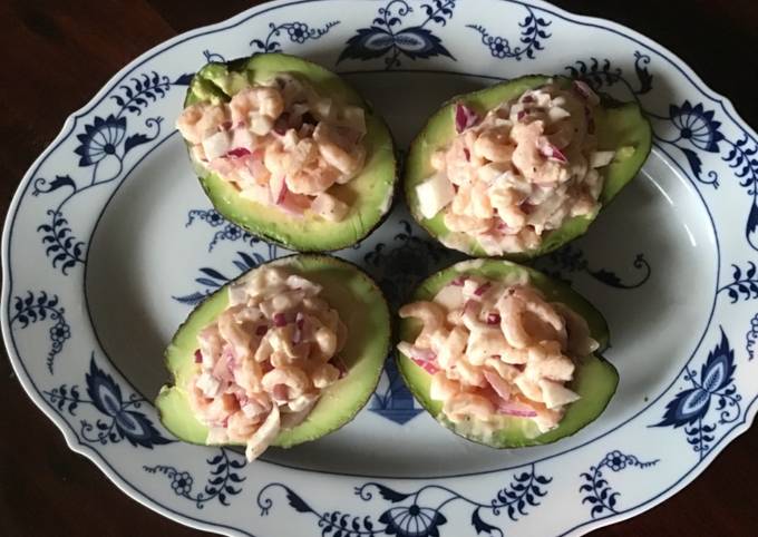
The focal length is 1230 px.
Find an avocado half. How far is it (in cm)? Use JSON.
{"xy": [609, 133], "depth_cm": 52.9}
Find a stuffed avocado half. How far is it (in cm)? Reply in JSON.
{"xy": [522, 165], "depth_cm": 49.7}
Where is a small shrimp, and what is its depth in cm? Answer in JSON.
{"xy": [523, 324], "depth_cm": 50.3}
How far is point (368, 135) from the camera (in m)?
0.528
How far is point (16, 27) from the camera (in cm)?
58.3
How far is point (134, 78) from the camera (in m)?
0.561
